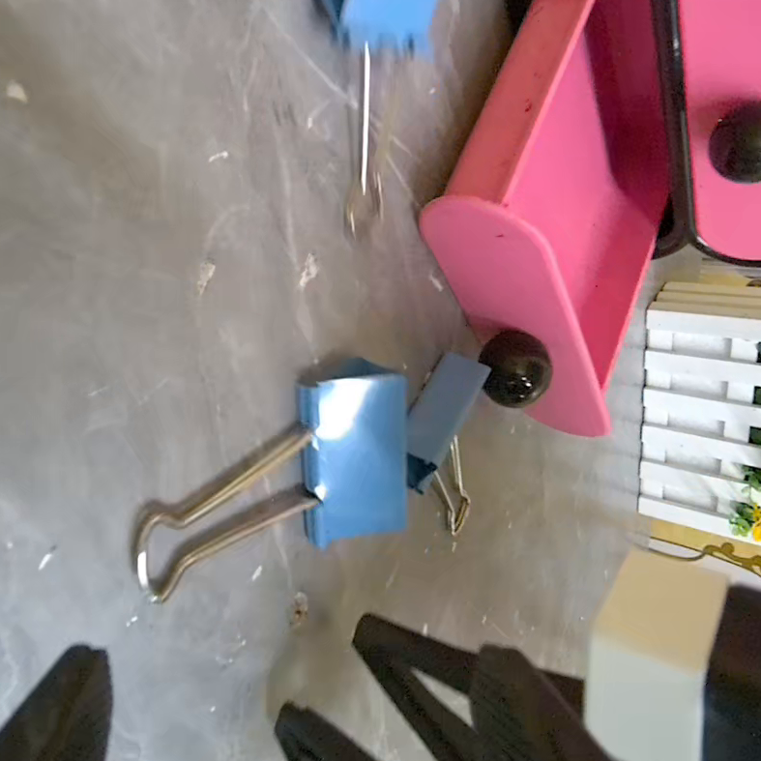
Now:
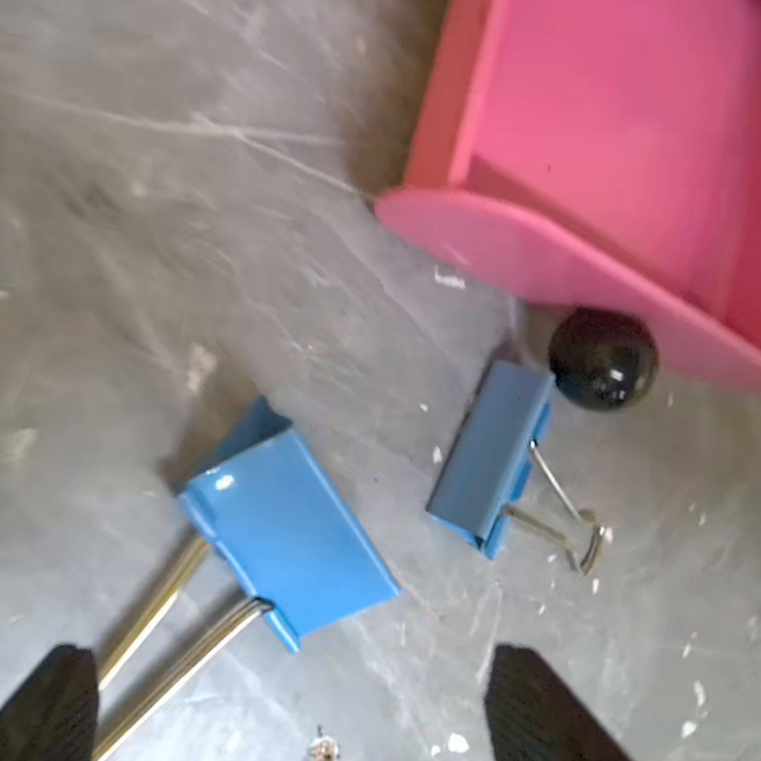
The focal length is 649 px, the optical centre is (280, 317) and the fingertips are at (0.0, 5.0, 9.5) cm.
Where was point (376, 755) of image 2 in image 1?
[324, 623]
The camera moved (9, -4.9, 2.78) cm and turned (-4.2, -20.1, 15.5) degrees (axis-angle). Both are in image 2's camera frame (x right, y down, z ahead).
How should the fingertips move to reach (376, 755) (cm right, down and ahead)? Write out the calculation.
Match in image 1: (324, 623)
Lens distortion: small
Corrected for the turn = (324, 623) rotated by (4.2, 20.1, -15.5) degrees = (645, 541)
Shift in x = 645 - 376 = 269 px
Pixels from centre = 645 - 280 = 365 px
Depth = (focal length * move right - pixels from centre * move ahead) / shift = (649 * 9 - 365 * 2.78) / 269 = (5841 - 1014.7) / 269 = 4826.3 / 269 = 17.9 cm
Right of the camera ~ 2.7 cm
Down from the camera ~ 11.3 cm
From the fingertips = (right, down, depth) - fingertips = (2.7, 11.3, 17.9) - (0.0, 5.0, 9.5) = (2.7, 6.3, 8.4) cm
Between the fingers? no
